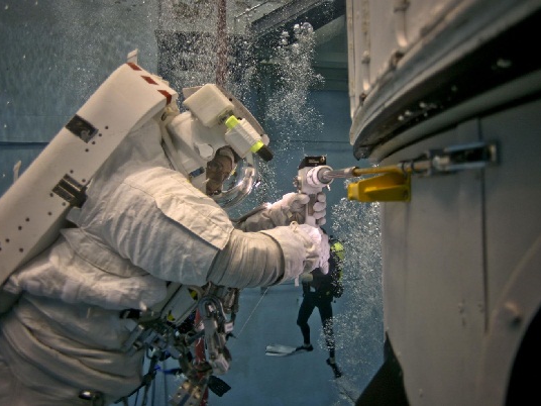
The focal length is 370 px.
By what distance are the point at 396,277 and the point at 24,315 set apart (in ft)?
4.81

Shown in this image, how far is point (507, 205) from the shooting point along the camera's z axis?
0.58 meters

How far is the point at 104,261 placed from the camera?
1.47 metres

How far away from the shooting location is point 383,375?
1.16m

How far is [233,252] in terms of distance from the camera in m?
1.41

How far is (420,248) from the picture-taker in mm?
890

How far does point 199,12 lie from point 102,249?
5441mm

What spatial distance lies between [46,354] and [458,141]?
1.64m

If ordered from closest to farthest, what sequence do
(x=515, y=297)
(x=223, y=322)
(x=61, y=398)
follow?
(x=515, y=297) < (x=61, y=398) < (x=223, y=322)

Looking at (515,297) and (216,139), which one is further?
(216,139)

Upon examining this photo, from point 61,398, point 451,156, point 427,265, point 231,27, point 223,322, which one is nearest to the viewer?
point 451,156

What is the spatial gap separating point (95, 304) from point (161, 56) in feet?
17.0

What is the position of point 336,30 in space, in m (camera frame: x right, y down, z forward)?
(1.11, -2.88, 6.16)

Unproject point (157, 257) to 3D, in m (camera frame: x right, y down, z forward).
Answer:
(-0.40, 0.19, 1.34)

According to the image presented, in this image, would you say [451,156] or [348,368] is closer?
[451,156]

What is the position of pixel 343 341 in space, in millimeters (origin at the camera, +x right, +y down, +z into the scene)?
(1242, 2354, 6247)

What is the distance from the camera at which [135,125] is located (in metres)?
1.50

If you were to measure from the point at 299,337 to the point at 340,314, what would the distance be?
2.88ft

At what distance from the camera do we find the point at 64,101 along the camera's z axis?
6.35m

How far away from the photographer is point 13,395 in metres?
1.52

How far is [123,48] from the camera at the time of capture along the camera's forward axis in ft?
21.2

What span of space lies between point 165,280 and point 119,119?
0.67m

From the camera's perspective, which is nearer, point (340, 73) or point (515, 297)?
point (515, 297)
